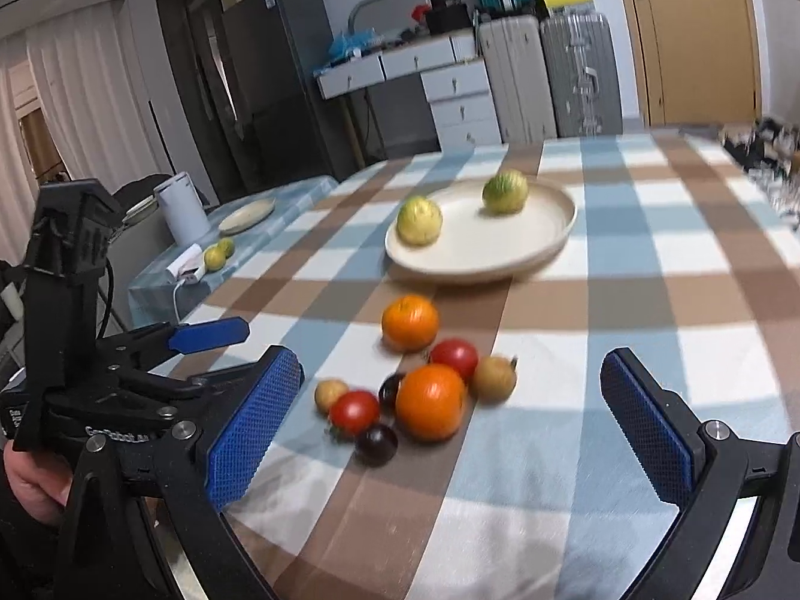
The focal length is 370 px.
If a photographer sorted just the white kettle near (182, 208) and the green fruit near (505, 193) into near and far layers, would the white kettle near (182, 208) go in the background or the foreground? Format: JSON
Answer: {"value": "the background"}
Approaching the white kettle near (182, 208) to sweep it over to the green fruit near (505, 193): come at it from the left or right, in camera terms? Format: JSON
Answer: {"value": "left"}
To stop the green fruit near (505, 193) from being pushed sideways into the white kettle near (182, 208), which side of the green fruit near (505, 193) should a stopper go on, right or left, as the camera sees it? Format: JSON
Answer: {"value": "left"}
